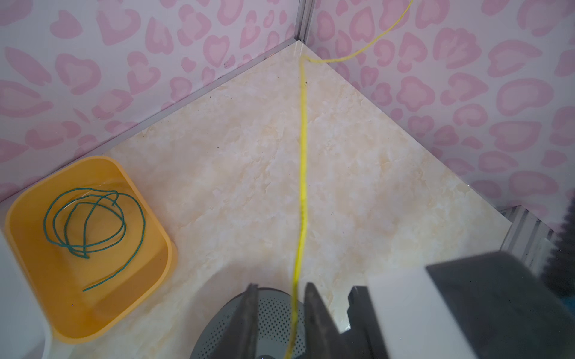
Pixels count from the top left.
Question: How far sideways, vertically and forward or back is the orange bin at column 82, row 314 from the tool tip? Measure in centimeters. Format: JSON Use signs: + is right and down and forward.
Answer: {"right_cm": -28.7, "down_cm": 21.1, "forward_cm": 12.3}

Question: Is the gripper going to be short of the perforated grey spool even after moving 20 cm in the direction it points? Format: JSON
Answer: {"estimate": false}

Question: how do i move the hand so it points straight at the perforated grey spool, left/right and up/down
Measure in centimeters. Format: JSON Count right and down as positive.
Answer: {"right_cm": -0.6, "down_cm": 19.5}

